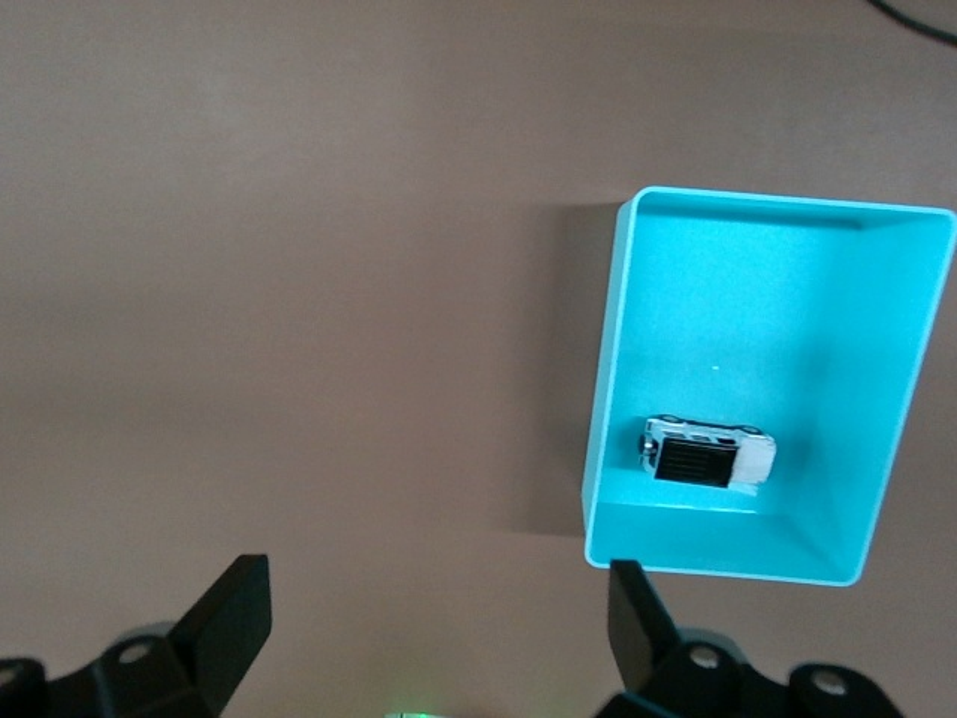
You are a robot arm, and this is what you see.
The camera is 21.5 in above the table.
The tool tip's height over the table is 15.9 in.
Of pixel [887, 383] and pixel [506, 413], pixel [887, 383] is higher.
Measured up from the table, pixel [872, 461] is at 3.8 in.
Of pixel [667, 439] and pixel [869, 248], pixel [869, 248] is lower.
